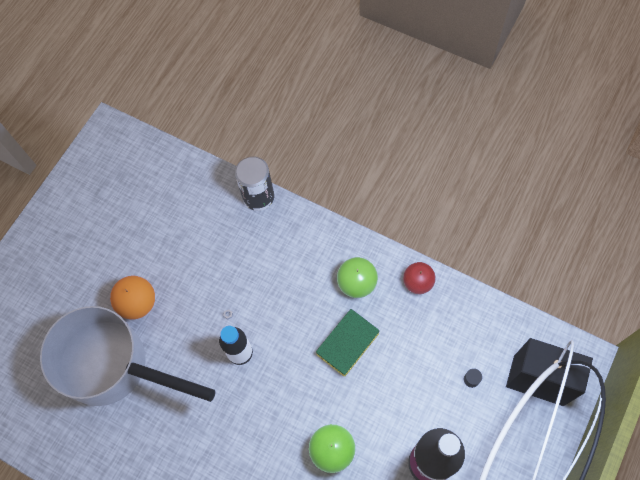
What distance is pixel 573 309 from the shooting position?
220.3 centimetres

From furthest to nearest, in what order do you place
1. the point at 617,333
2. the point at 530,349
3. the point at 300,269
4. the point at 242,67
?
the point at 242,67 > the point at 617,333 > the point at 300,269 > the point at 530,349

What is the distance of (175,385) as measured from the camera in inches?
51.98

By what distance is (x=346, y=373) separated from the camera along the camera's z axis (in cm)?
141.1

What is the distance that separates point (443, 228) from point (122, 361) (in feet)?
3.857

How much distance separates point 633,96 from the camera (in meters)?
2.452

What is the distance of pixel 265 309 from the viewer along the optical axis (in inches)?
58.29

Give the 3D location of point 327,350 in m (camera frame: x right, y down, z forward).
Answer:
(0.014, 0.207, 1.421)

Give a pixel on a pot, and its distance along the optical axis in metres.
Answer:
(101,359), 1.453 metres

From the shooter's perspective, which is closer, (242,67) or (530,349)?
(530,349)

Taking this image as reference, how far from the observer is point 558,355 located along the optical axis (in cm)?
128.2

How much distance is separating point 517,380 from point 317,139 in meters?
1.294

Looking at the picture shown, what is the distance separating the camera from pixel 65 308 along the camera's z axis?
4.912 ft

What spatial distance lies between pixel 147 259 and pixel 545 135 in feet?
4.707

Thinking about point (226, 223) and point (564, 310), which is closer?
point (226, 223)

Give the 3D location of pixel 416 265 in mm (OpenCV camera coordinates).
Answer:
(184, 49, 1446)

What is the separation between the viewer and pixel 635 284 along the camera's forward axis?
2223mm

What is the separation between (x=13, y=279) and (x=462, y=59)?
5.358ft

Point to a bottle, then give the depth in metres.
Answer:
(437, 455), 1.133 metres
